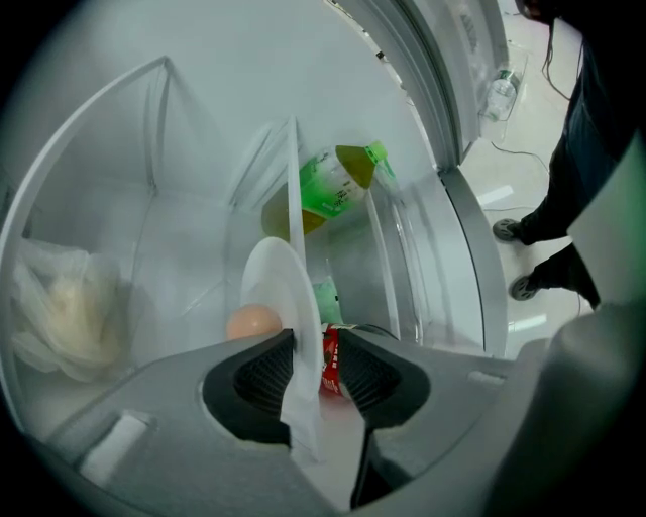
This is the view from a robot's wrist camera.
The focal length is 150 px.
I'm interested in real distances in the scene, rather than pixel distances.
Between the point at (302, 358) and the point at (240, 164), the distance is 319 millimetres.
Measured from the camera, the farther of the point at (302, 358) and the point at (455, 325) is the point at (455, 325).
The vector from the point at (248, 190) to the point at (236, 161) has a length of 80 millimetres.
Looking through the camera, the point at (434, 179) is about 315 millimetres away.
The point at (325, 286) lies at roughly 298 millimetres from the camera.
